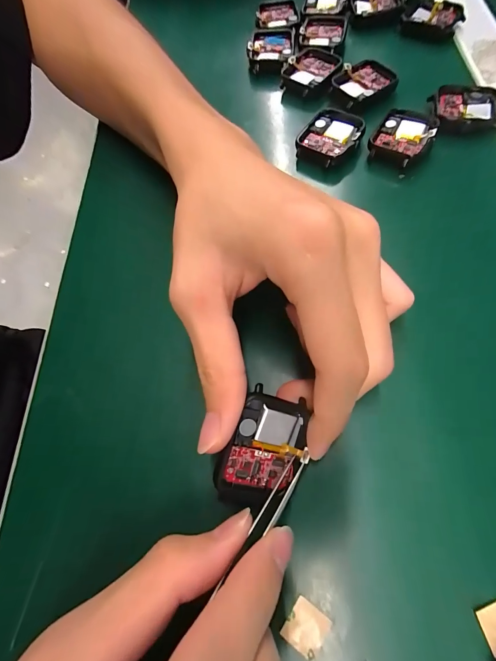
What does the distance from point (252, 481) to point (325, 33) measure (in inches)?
13.53

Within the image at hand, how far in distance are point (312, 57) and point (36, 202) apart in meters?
1.58

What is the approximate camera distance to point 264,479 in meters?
0.13

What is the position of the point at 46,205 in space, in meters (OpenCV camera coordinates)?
(-0.870, -0.542, 1.448)

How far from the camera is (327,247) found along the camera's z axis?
9.1 cm

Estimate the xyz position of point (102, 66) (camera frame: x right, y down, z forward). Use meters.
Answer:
(-0.082, -0.153, 0.192)

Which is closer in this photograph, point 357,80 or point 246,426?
point 246,426

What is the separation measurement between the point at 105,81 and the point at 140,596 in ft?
0.85

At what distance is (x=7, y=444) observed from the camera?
0.29 meters

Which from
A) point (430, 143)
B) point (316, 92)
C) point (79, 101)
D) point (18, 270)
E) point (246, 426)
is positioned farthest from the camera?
point (18, 270)

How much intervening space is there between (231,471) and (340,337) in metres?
0.07

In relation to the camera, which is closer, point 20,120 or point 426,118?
point 426,118

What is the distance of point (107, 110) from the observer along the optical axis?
0.728 ft

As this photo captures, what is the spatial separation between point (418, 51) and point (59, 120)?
5.043ft

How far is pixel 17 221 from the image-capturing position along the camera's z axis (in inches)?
58.13

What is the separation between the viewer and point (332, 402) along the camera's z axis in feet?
0.35

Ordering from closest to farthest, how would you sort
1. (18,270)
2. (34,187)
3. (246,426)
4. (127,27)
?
(246,426)
(127,27)
(18,270)
(34,187)

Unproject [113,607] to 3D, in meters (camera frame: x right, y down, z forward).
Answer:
(-0.040, 0.085, 0.092)

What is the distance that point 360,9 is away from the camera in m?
0.26

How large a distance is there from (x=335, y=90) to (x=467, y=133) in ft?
0.32

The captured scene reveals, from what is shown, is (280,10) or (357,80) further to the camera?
(280,10)

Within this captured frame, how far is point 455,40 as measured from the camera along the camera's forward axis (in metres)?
0.23

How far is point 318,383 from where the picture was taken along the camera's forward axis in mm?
107
